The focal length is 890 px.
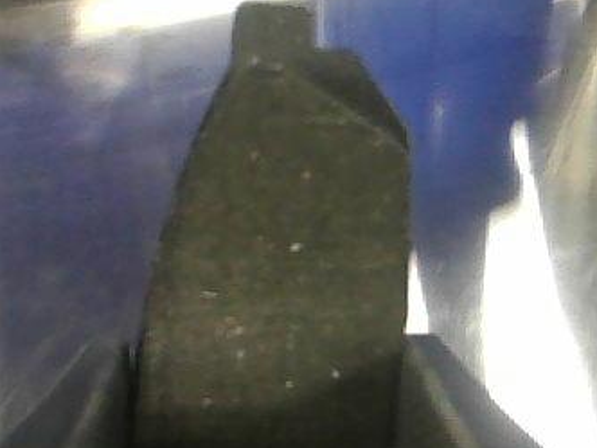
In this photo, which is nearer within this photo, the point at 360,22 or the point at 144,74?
the point at 144,74

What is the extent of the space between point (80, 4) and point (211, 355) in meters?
0.51

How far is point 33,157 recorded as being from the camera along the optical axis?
46.1 cm

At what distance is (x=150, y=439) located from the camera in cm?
11.4

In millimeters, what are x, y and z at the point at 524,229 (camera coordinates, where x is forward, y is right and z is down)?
(474, 119, 3)

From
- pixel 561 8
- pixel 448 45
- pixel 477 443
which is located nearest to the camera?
pixel 477 443

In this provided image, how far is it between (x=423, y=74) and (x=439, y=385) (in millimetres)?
487

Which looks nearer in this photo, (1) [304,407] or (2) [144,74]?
(1) [304,407]

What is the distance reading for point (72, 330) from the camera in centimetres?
38.4

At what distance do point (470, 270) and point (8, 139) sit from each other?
9.90 inches

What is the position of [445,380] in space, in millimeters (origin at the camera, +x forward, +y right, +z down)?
(108, 17, 19)

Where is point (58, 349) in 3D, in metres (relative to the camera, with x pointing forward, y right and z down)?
(0.375, -0.102, 0.053)

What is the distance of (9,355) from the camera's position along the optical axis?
37.1cm

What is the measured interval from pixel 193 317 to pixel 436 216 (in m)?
0.37

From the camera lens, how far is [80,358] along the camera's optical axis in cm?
11.7

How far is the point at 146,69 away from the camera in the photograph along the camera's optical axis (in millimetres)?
534

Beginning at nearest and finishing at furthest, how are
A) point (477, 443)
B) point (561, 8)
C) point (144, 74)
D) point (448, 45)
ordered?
point (477, 443) < point (144, 74) < point (448, 45) < point (561, 8)

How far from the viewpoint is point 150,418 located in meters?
0.11

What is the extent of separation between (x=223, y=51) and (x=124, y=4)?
8.4cm

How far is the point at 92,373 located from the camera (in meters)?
0.11

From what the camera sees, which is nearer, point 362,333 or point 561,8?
point 362,333

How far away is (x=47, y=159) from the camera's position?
462 millimetres
